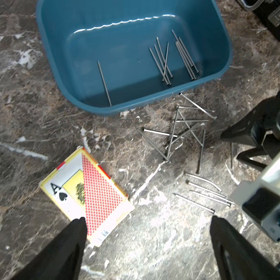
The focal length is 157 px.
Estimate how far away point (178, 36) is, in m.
0.290
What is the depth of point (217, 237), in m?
0.089
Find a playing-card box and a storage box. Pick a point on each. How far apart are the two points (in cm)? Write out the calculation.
Playing-card box: pixel (86, 191), depth ≈ 20.5 cm
Storage box: pixel (112, 41), depth ≈ 26.1 cm
Gap in the image plane ≈ 21.7 cm
Depth gap = 26.1 − 20.5 = 5.6 cm
Distance = √(gap in the image plane² + depth gap²) = √(21.7² + 5.6²) = 22.4 cm
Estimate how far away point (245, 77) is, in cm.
31.2
